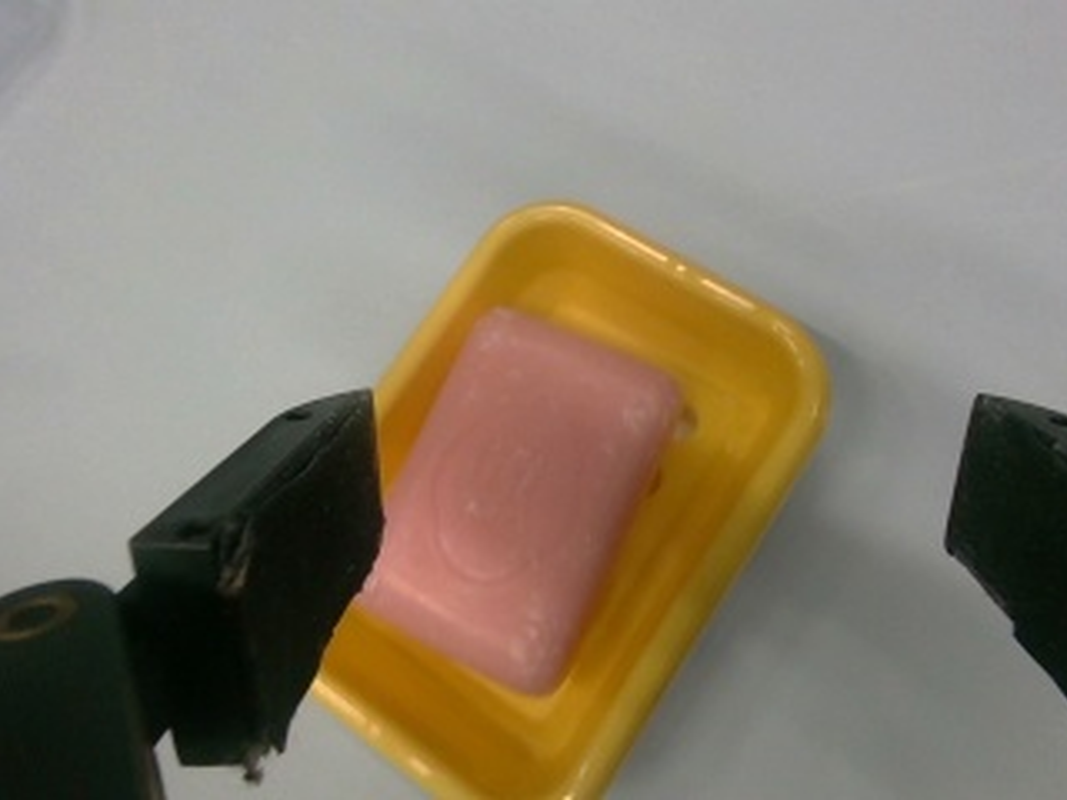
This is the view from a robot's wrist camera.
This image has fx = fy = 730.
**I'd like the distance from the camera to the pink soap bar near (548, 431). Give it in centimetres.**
The pink soap bar near (548, 431) sits about 15.8 cm away.

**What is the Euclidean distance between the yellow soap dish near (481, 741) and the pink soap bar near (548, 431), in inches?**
Roughly 2.8 in.

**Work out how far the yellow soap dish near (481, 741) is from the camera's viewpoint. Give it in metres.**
The depth is 0.162 m.

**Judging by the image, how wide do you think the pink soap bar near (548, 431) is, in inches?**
1.9 in

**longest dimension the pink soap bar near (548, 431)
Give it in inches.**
Looks like 2.9 in.

